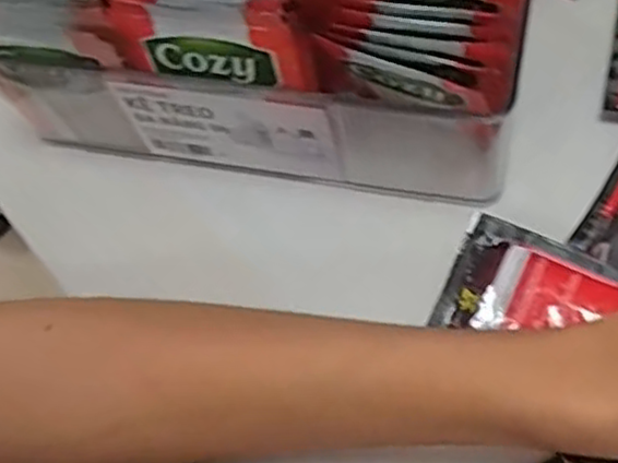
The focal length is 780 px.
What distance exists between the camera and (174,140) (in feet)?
1.04

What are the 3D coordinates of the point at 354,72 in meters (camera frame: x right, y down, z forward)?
(0.016, -0.058, 0.281)

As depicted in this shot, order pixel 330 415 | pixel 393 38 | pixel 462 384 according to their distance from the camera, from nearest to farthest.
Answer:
1. pixel 462 384
2. pixel 330 415
3. pixel 393 38

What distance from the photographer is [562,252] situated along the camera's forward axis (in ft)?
0.92

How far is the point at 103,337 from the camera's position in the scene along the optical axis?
0.803 feet

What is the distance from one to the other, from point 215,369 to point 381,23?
0.419ft

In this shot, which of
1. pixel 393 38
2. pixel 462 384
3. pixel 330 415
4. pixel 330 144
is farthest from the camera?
pixel 330 144

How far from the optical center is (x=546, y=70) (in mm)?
324

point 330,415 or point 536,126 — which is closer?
point 330,415

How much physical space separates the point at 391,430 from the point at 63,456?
10.4cm

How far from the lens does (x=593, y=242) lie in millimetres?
282

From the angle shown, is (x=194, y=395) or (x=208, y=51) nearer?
(x=194, y=395)

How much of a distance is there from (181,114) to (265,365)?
0.359ft

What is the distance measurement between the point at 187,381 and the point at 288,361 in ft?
0.10

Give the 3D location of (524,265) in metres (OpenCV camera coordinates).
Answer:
(0.078, 0.013, 0.277)

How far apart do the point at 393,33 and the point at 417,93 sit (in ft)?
0.07

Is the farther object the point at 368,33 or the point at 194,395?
the point at 368,33

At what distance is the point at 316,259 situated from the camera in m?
0.32

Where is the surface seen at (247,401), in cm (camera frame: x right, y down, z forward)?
(-1.8, 4.9, 23.2)

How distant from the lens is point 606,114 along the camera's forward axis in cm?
30.9

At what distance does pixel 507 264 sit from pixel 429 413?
0.288ft

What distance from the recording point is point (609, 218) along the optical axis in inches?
11.23

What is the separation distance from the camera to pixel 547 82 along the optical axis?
321 mm
